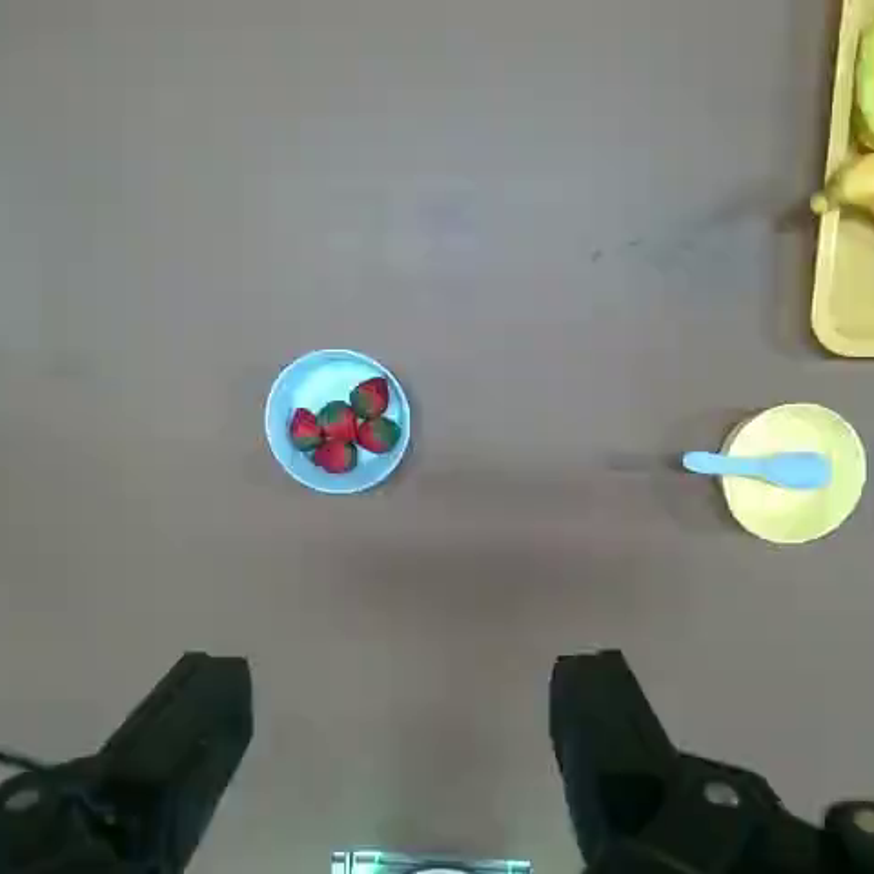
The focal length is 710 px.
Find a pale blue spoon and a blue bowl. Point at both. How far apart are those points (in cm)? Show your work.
Pale blue spoon: pixel (756, 467), depth ≈ 58.6 cm
Blue bowl: pixel (279, 394), depth ≈ 58.5 cm
Offset across the image ≈ 40.2 cm
Depth offset = 58.6 - 58.5 = 0.1 cm
Distance = sqrt(offset across the image^2 + depth offset^2) = sqrt(40.2^2 + 0.1^2) = 40.2 cm
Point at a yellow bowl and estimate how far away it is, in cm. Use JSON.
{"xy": [811, 516], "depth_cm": 59.9}
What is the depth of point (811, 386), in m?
0.616
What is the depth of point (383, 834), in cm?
70.0
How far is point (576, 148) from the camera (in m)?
0.583
